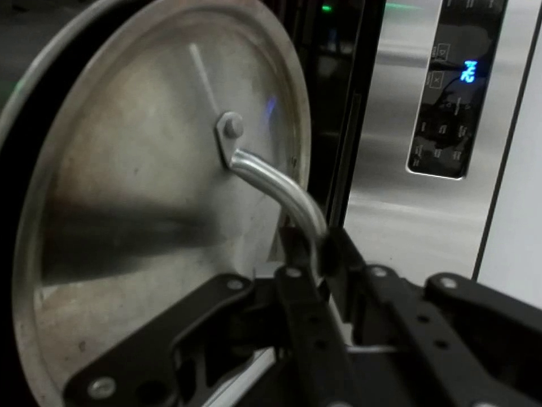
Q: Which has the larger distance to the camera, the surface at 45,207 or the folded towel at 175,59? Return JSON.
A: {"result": null}
